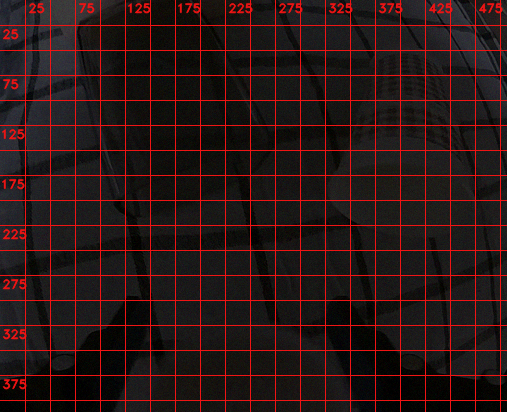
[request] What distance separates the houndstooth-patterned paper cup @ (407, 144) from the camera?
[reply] 4.5 inches
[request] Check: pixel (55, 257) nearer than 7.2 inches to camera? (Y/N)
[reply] Y
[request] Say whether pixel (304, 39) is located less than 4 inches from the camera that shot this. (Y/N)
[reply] N
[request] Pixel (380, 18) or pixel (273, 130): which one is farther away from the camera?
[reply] pixel (380, 18)
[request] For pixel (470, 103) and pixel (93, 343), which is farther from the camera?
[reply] pixel (470, 103)
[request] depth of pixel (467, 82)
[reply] 8.7 inches
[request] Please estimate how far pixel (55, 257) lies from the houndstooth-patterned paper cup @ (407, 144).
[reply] 6.9 inches
